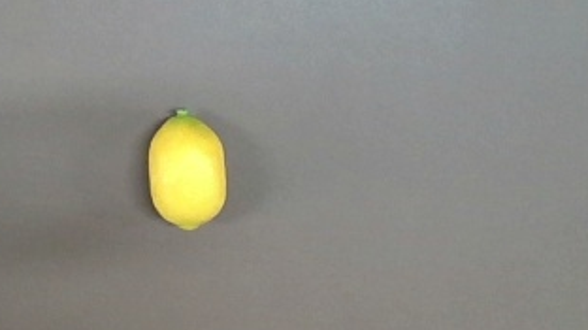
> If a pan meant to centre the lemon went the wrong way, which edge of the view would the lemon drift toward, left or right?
Left.
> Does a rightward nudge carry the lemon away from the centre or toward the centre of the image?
Toward the centre.
